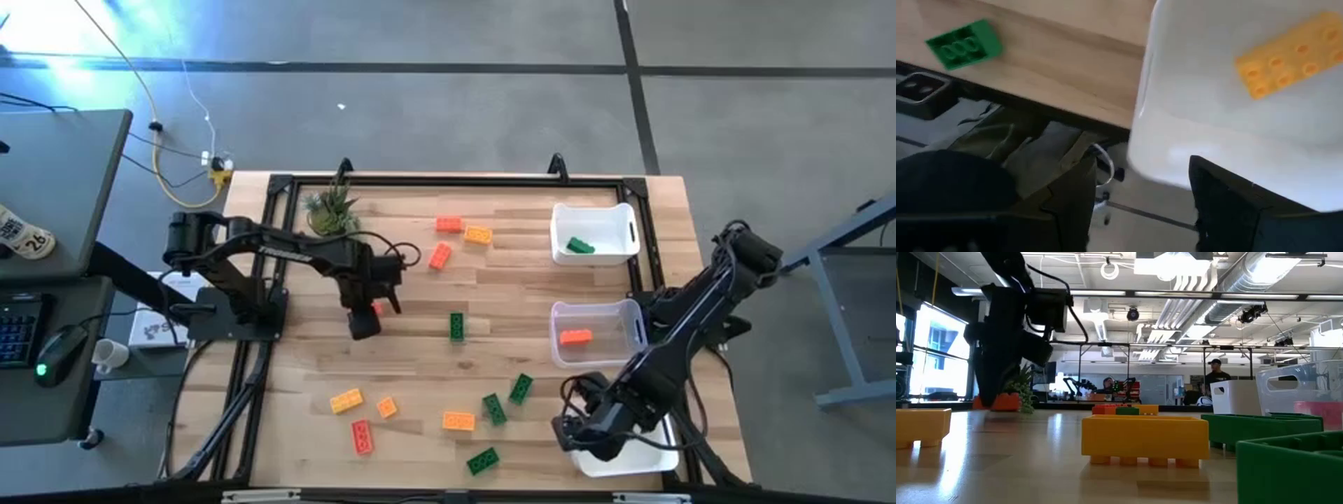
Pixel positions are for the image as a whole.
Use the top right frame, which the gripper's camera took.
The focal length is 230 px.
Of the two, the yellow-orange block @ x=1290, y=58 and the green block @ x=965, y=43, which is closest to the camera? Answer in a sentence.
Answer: Of the yellow-orange block @ x=1290, y=58 and the green block @ x=965, y=43, the lower depth value goes to the yellow-orange block.
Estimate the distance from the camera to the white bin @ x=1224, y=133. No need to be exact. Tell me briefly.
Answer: The depth at the white bin @ x=1224, y=133 is 9 inches.
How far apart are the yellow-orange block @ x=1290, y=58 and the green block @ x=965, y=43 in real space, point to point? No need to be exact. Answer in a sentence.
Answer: Between the yellow-orange block @ x=1290, y=58 and the green block @ x=965, y=43, the distance is 11 inches.
